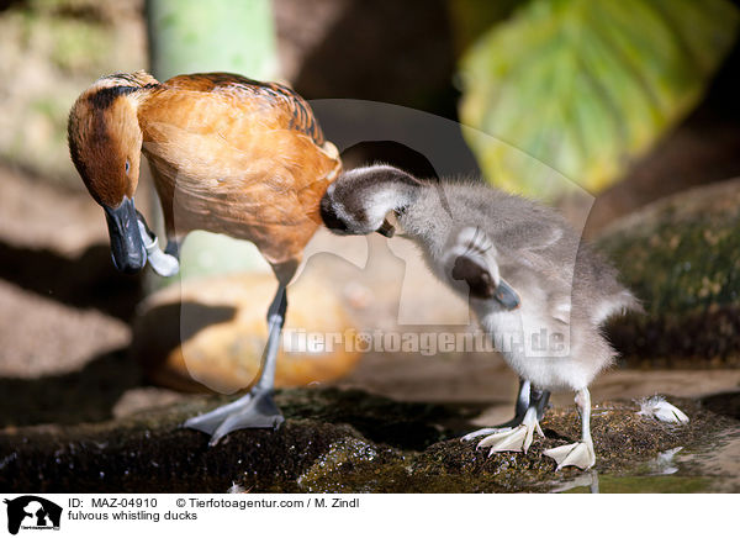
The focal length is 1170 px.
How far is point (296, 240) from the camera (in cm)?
93.8
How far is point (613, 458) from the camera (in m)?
0.87
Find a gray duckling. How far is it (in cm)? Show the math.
Pixel: (501, 284)
Endpoints: (385, 165), (595, 462)
Size in the image = √((595 − 385)² + (462 − 165)²) = 364 px
Physical size ≈ 27.1 cm
Depth = focal length × physical size / size in the image = 1170 × 27.1 / 364 = 87.1 cm
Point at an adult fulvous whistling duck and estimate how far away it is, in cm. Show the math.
Pixel: (209, 183)
Endpoints: (142, 72), (279, 423)
Size in the image = √((279 − 142)² + (423 − 72)²) = 377 px
Physical size ≈ 28.5 cm
Depth = focal length × physical size / size in the image = 1170 × 28.5 / 377 = 88.4 cm
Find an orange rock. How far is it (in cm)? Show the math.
Pixel: (237, 333)
Endpoints: (133, 336), (353, 331)
Size in the image = √((353 − 133)² + (336 − 331)²) = 220 px
Physical size ≈ 20.8 cm
Depth = focal length × physical size / size in the image = 1170 × 20.8 / 220 = 110.6 cm
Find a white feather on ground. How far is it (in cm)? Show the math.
Pixel: (661, 410)
Endpoints: (640, 404), (687, 418)
Size in the image = √((687 − 640)² + (418 − 404)²) = 49 px
Physical size ≈ 3.9 cm
Depth = focal length × physical size / size in the image = 1170 × 3.9 / 49 = 93.1 cm
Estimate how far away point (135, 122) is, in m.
0.84
